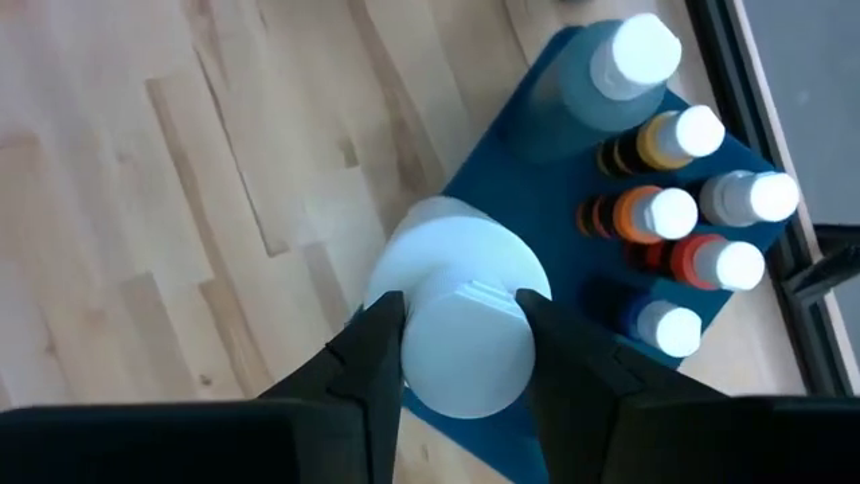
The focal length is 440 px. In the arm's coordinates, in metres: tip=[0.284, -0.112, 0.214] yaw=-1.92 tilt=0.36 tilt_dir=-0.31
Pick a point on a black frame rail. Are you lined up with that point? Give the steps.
Black frame rail: pixel (733, 81)
Going straight down, the gripper lands at: (470, 315)
Error right in the picture ≈ 0.207 m
Error up in the picture ≈ 0.135 m
Picture right, in the arm's axes = (cos(yaw), sin(yaw)) = (cos(-1.92), sin(-1.92)) = (-0.342, -0.940)
Picture up, in the arm's axes = (-sin(yaw), cos(yaw)) = (0.940, -0.342)
Move = error right · picture right + error up · picture up = 0.207 · (-0.342, -0.940) + 0.135 · (0.940, -0.342) = (0.056, -0.241) m
Goal = tip + move = (0.284, -0.112) + (0.056, -0.241) = (0.340, -0.353) m
Length of the move = √(0.056² + (-0.241)²) = 0.247 m
Lined up (within 0.02 m)? 0.247 ≥ 0.02, so no
